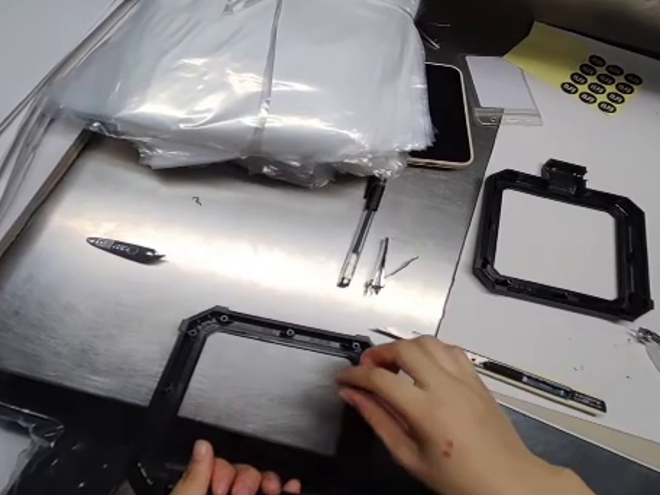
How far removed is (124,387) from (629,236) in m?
0.423

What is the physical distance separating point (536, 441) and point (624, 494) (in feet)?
0.217

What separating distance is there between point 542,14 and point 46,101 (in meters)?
0.503

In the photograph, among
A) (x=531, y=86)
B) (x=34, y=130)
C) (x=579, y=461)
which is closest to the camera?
(x=34, y=130)

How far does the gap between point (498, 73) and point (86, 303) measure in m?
0.467

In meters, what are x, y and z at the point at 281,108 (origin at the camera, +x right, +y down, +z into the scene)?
(-0.035, -0.129, 0.304)

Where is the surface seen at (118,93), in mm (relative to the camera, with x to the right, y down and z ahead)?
(-153, -147, 298)

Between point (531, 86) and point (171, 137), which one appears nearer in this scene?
point (171, 137)

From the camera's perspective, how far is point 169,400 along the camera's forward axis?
295 mm

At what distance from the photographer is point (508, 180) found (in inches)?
15.92

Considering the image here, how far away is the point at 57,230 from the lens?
0.318 m

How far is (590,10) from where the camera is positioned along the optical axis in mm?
460

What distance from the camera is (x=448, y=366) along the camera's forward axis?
265 mm

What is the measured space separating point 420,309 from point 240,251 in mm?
145

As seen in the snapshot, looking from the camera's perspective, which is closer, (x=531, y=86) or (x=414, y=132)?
(x=414, y=132)

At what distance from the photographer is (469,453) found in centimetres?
23.6

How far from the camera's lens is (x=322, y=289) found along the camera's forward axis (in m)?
0.348

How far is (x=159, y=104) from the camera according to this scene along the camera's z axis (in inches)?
11.74

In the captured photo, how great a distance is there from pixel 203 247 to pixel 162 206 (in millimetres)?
55

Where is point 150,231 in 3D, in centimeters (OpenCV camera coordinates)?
(-13.8, -1.6, 33.4)

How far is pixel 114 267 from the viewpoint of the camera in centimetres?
31.9

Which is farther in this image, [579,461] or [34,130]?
[579,461]

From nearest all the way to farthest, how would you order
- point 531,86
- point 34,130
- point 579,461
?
point 34,130 < point 579,461 < point 531,86
